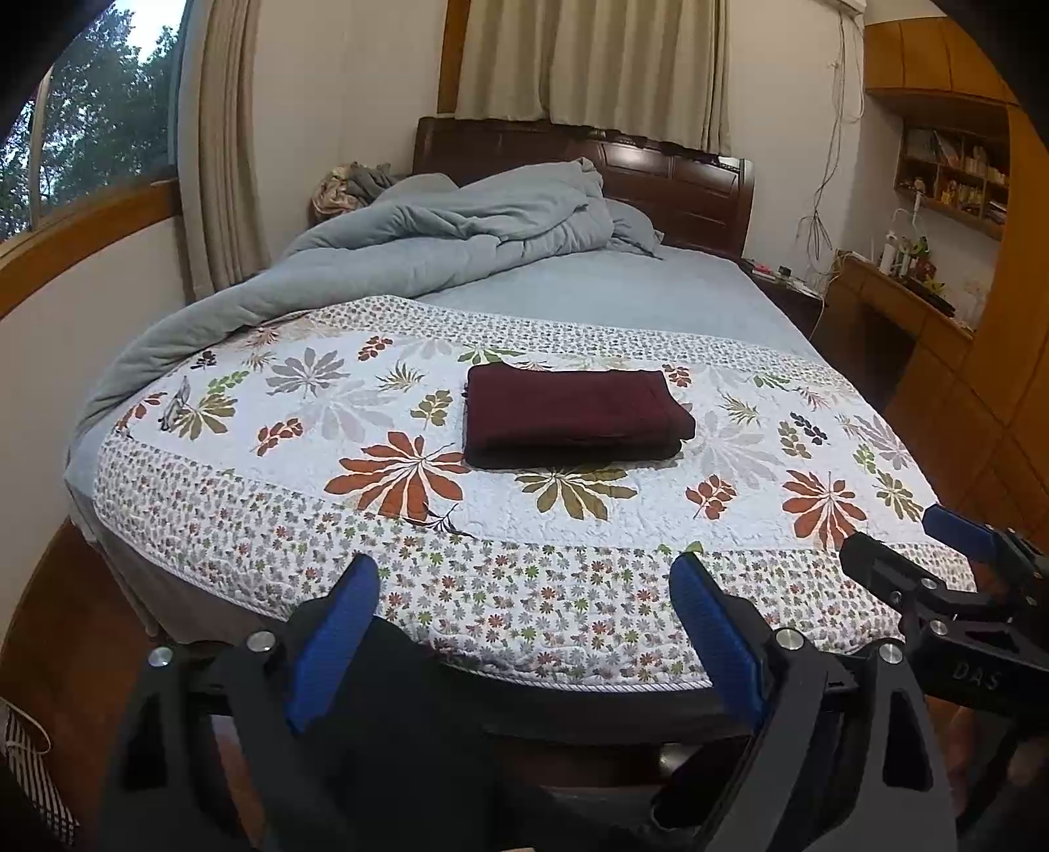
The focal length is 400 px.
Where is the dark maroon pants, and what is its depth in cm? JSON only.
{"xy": [573, 421], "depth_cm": 52.9}
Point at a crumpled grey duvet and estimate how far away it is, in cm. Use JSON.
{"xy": [426, 243], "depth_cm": 109.8}
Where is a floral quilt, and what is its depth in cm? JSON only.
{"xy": [459, 563], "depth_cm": 40.9}
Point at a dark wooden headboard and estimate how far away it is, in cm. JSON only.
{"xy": [682, 183], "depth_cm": 166.1}
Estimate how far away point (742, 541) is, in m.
0.44
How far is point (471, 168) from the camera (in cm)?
175.2
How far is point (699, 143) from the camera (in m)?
1.49
